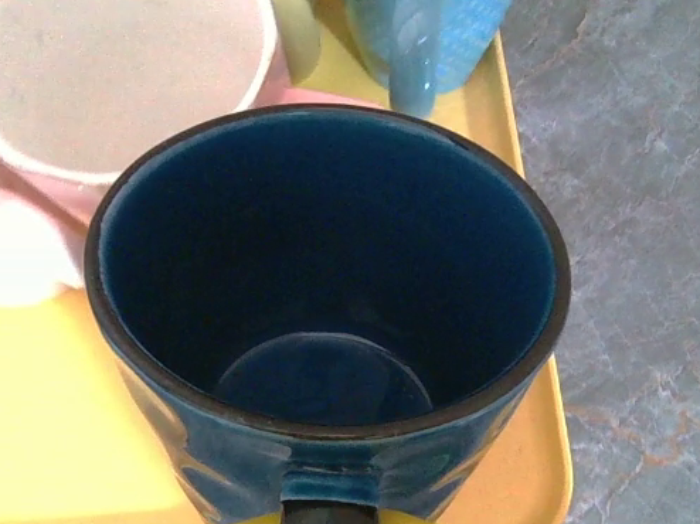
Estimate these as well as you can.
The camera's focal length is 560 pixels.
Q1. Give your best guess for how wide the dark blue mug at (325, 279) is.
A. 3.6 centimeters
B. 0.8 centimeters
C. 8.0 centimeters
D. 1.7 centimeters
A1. C. 8.0 centimeters

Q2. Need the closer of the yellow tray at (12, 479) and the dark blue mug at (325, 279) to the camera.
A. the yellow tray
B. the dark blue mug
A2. B. the dark blue mug

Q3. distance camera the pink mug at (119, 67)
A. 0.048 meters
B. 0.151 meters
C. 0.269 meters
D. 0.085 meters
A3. B. 0.151 meters

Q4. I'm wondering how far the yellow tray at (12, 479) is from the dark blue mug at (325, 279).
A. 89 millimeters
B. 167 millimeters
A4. B. 167 millimeters

